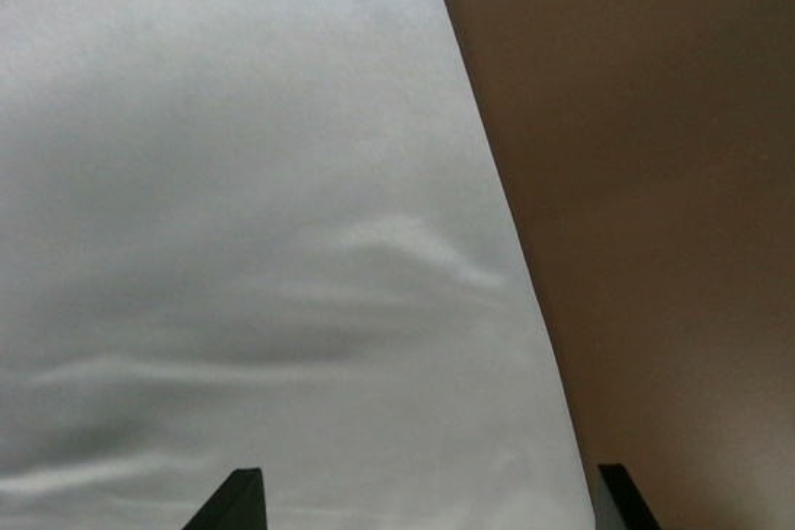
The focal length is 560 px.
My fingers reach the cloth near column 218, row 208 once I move 0.097 m to the left, 0.076 m up and 0.089 m forward.
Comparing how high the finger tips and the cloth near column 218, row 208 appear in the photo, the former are lower.
